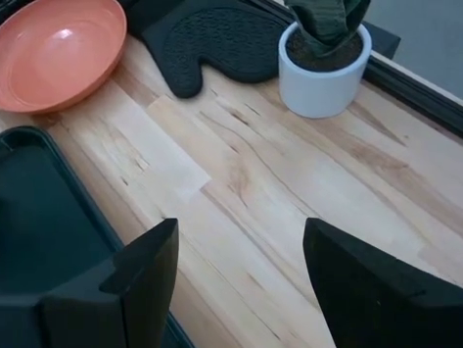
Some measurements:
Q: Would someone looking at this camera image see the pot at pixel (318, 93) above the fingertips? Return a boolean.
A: True
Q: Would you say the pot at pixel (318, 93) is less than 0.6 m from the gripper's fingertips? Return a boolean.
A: True
